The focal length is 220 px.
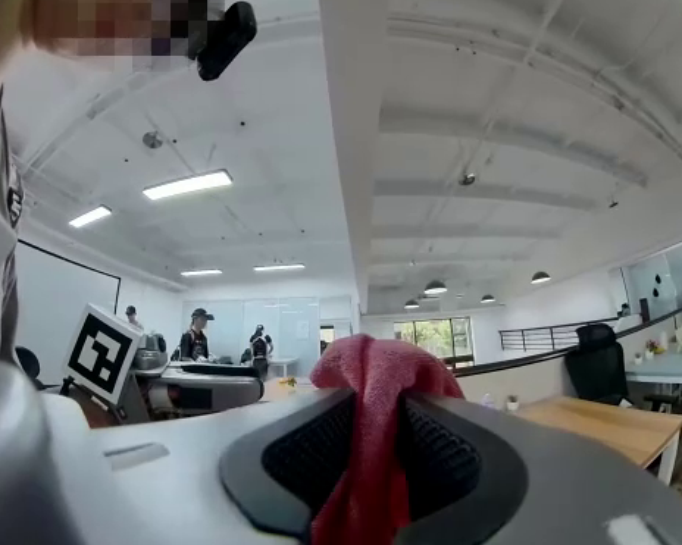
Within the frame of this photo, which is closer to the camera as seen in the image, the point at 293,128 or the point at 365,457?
the point at 365,457

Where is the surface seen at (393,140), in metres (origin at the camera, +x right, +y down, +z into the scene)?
(0.664, -1.840, 2.769)

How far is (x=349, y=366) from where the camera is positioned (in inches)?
4.13

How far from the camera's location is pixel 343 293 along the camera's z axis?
609.3 cm

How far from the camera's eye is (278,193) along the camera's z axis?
12.889 ft

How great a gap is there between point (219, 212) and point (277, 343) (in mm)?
3398

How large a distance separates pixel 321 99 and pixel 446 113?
4.904 ft

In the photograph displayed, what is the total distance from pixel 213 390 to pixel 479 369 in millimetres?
1293

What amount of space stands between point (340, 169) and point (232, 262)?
6082mm

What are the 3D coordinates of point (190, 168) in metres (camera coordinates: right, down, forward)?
(-2.313, -1.567, 2.983)

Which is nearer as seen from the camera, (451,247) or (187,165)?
(187,165)

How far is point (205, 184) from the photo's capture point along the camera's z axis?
2.233 m

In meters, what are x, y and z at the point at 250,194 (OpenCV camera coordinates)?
(-1.666, -1.411, 3.924)

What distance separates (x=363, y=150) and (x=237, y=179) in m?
3.205

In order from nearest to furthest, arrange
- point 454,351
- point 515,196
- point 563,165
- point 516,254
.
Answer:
point 563,165 → point 515,196 → point 516,254 → point 454,351

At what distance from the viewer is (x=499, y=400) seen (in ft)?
3.035

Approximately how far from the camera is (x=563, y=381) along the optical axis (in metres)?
0.873

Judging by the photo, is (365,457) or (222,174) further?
(222,174)

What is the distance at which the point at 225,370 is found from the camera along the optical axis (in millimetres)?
254

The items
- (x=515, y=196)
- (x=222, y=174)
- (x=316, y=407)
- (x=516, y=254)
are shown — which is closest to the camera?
(x=316, y=407)

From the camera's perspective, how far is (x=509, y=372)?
0.964m

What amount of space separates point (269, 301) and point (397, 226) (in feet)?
12.741

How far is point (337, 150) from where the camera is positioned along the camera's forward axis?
3.568 feet
